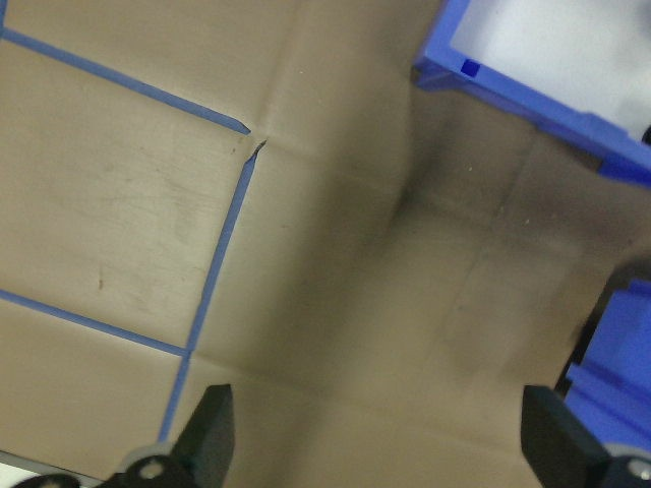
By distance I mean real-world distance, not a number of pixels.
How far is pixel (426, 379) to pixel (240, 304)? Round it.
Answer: approximately 21 centimeters
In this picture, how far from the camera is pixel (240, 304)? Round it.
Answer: approximately 47 centimeters
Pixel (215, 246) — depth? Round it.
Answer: approximately 46 centimeters
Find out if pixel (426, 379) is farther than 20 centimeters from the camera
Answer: yes
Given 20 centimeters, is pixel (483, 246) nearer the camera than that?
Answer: no
